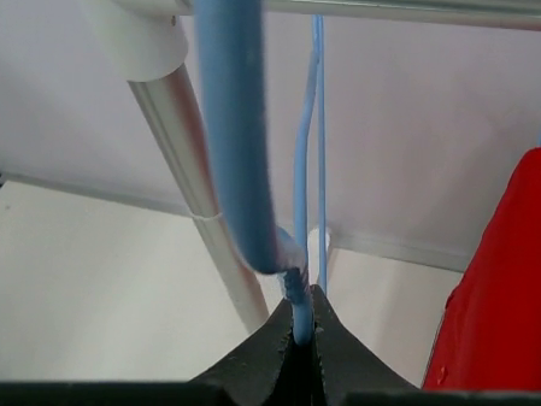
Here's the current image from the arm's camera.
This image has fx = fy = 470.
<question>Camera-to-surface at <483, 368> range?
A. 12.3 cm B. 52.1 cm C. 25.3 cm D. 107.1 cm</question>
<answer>C</answer>
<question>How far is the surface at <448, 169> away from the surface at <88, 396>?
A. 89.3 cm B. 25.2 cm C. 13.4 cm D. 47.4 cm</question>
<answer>D</answer>
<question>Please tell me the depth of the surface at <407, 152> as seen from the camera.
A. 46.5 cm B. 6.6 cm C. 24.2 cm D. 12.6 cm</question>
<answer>A</answer>
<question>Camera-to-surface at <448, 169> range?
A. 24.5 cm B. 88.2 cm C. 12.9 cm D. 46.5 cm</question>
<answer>D</answer>
